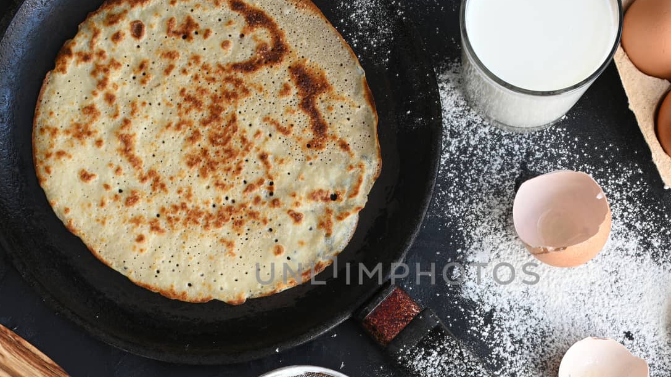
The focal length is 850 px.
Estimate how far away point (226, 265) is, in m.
0.408
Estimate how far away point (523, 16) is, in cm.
39.4
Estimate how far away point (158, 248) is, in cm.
40.9
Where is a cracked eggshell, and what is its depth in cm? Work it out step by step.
Pixel: (562, 217)
Opposite edges: (518, 190), (604, 244)
Size in the image = sqrt((604 - 518)^2 + (244 - 190)^2) = 102 px
Real size: about 5.0 cm
Distance from the camera = focal length * real size / size in the image = 850 * 5.0 / 102 = 41.7 cm
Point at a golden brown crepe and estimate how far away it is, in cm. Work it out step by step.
Pixel: (207, 137)
Opposite edges: (38, 101), (375, 173)
Size in the image = sqrt((375 - 38)^2 + (173 - 101)^2) = 345 px
Real size: about 16.8 cm
Distance from the camera = focal length * real size / size in the image = 850 * 16.8 / 345 = 41.4 cm
